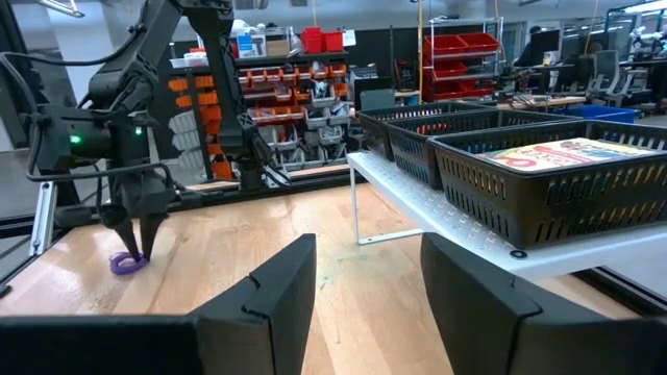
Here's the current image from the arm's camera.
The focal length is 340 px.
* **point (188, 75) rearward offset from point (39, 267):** 1954 millimeters.
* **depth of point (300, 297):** 79 millimeters.
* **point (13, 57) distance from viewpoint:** 567 millimeters.
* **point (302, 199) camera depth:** 718 millimeters.
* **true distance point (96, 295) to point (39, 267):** 179 millimeters.
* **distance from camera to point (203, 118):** 2609 millimeters.
